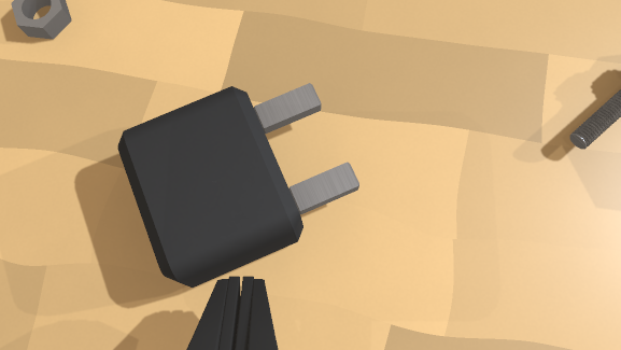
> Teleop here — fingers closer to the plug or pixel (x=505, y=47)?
plug
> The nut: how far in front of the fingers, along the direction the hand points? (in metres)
0.070
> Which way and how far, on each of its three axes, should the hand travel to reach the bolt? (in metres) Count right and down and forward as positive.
(0.089, -0.029, 0.034)
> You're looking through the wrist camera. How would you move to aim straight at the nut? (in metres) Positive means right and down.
(-0.061, -0.047)
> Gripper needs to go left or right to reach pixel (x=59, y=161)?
left
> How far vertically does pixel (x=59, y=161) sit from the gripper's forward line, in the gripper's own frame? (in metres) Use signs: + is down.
-0.012
